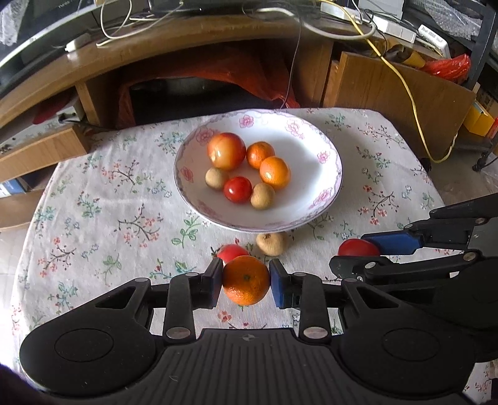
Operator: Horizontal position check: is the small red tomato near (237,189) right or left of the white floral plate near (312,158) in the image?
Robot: left
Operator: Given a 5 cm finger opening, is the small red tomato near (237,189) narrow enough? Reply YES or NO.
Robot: YES
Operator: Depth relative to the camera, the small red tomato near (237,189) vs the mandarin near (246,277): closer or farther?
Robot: farther
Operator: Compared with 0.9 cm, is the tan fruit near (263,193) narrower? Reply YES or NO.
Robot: NO
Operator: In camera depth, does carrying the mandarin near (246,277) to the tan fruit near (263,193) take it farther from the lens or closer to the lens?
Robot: farther
